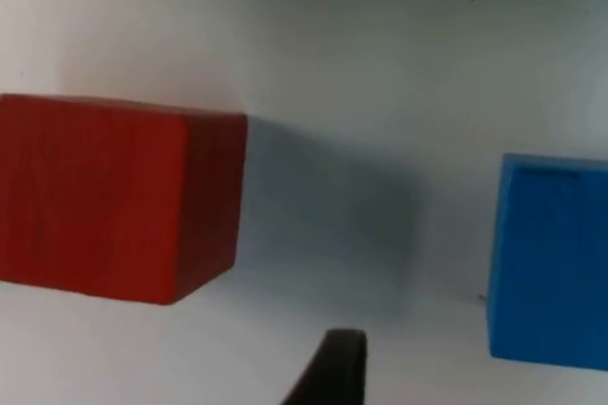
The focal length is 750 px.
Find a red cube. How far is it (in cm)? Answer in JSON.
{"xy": [110, 197], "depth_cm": 18.9}
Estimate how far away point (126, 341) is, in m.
0.25
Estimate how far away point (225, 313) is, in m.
0.24
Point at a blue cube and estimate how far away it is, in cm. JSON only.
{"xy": [602, 266], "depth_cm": 17.8}
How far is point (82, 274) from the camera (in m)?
0.19
